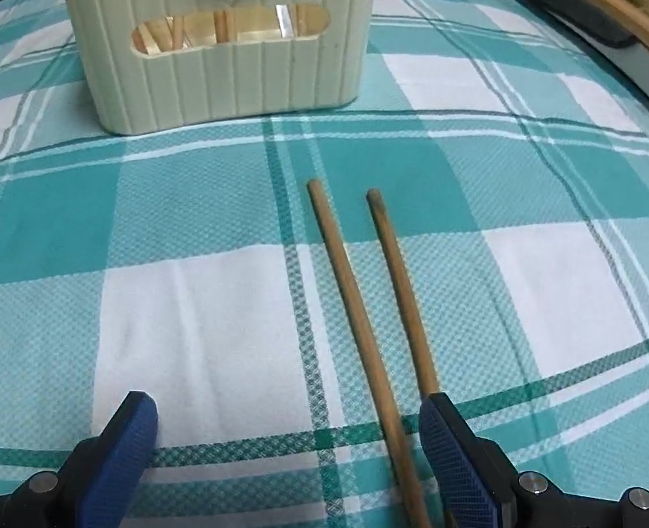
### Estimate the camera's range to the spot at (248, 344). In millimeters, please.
About 141 mm from the camera.

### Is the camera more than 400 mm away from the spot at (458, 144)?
no

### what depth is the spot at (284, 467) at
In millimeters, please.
Roughly 117 mm from the viewpoint.

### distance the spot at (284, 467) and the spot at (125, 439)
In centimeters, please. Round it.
Around 5 cm.

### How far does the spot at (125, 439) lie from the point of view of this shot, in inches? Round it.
It's about 3 in away.

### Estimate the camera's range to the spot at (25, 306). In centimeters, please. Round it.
Depth: 14 cm.

